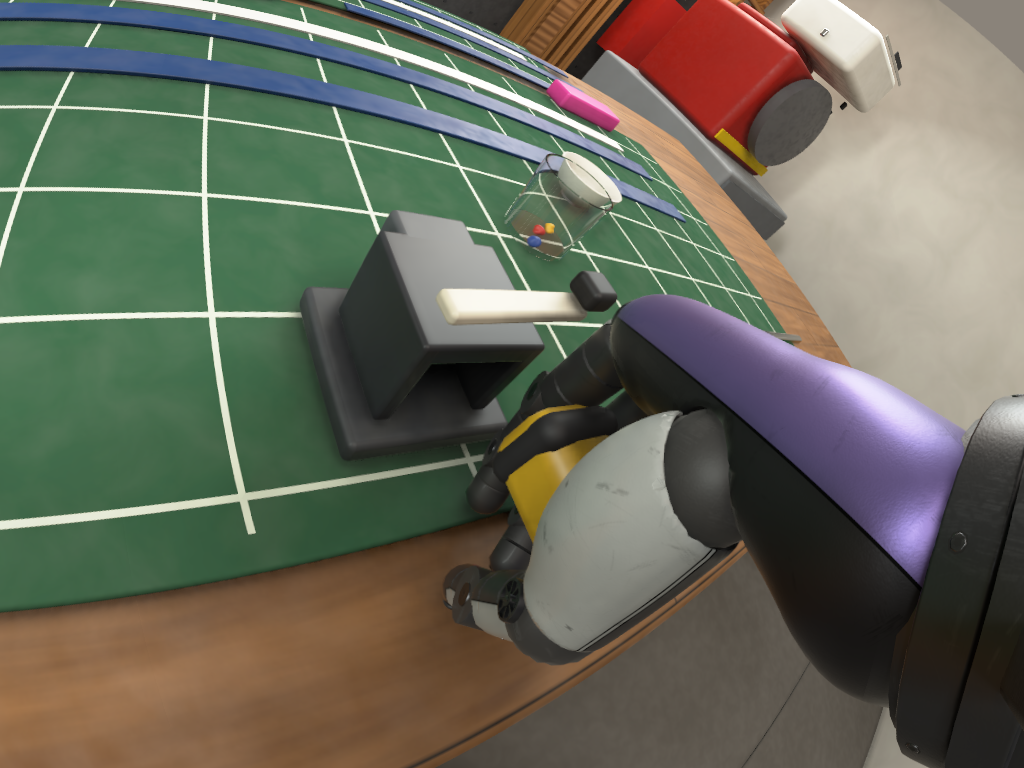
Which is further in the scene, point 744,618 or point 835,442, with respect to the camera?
point 744,618

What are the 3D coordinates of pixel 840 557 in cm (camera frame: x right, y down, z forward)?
(6.0, 3.2, 7.5)

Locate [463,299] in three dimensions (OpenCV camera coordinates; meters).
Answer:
(-0.020, -0.034, 0.204)

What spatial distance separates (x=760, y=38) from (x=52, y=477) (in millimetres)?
2731

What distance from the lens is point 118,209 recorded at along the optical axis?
0.264 metres

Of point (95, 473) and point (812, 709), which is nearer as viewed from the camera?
point (95, 473)

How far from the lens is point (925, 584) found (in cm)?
6.0

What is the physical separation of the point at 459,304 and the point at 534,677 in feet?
0.749

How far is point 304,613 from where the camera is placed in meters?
0.225

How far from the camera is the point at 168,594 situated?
188 millimetres

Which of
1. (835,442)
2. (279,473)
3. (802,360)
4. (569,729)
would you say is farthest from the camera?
(569,729)

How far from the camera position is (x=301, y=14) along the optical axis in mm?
608

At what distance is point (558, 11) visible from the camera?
2205mm

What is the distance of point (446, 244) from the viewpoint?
0.292 m

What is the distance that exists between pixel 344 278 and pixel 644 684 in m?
1.340

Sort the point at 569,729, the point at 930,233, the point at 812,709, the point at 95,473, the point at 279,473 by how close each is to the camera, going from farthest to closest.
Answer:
the point at 930,233, the point at 812,709, the point at 569,729, the point at 279,473, the point at 95,473

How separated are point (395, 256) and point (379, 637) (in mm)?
204

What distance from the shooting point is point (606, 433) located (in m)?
0.225

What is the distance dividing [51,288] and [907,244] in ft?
11.725

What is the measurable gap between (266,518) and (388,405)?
9.0 cm

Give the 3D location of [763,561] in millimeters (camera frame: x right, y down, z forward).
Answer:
(55, 39, 97)

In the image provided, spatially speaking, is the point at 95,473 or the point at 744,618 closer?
the point at 95,473

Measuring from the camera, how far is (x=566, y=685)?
0.285 m
